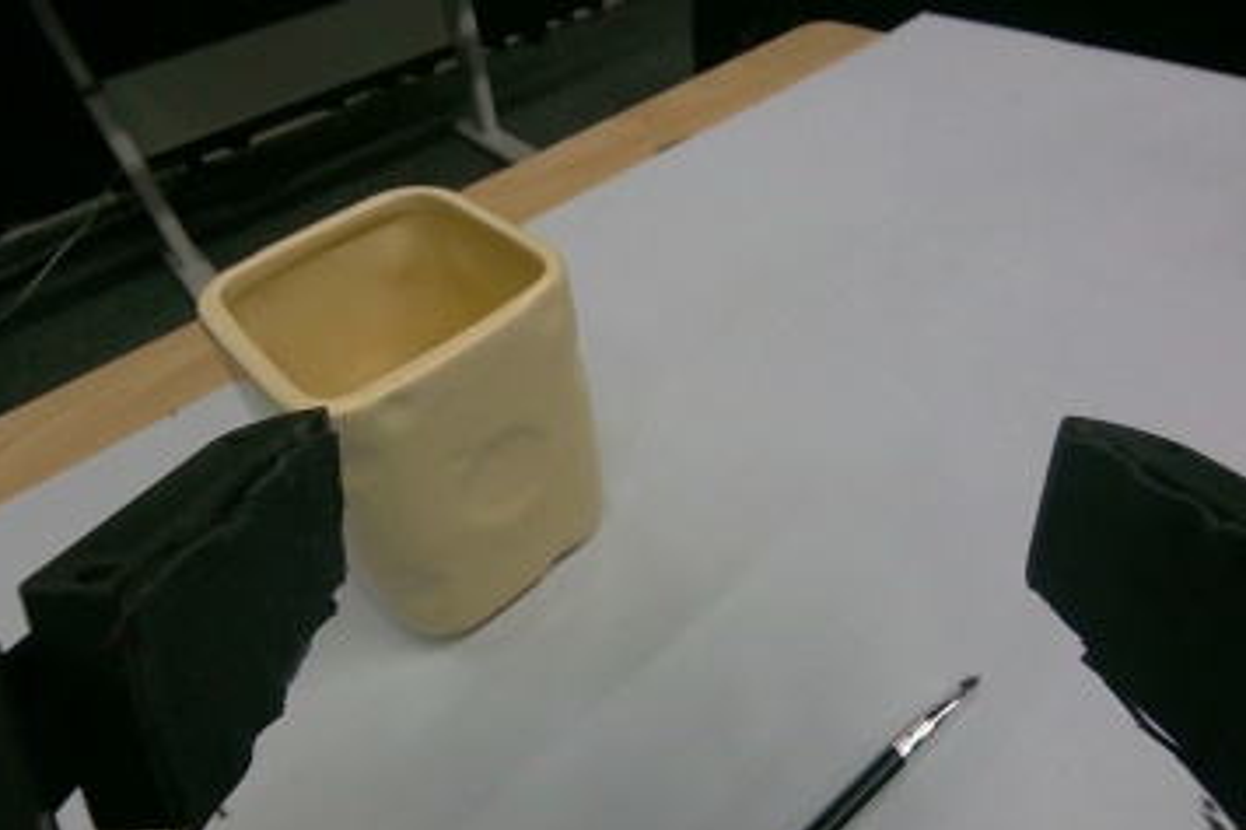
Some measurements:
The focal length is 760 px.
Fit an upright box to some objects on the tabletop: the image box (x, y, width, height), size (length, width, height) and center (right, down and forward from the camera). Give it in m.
yellow ceramic cup: [200, 189, 402, 445]; [0.086, 0.081, 0.111]; [-0.060, 0.004, 0.241] m

